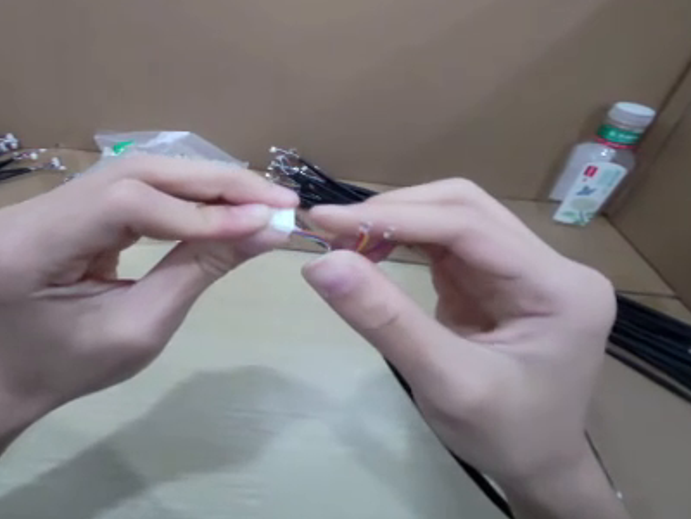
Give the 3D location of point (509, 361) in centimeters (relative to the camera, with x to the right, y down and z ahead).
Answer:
(4.4, 3.4, 17.3)

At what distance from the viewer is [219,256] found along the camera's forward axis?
0.539 feet

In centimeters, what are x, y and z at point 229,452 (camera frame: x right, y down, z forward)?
(-8.0, 16.1, 41.5)

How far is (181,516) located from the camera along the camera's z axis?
0.385 meters

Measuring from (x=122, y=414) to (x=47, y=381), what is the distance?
0.268 meters

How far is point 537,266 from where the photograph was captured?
166 mm

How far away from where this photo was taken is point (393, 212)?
0.537 feet

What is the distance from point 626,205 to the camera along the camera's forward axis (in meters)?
0.726

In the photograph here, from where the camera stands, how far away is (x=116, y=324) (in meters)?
0.162

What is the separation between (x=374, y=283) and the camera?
0.159 m

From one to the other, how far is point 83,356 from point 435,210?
0.381ft

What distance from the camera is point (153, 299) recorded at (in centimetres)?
16.2

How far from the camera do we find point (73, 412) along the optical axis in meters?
0.418

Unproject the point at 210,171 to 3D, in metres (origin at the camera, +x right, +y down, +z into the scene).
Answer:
(-0.039, -0.033, 0.150)
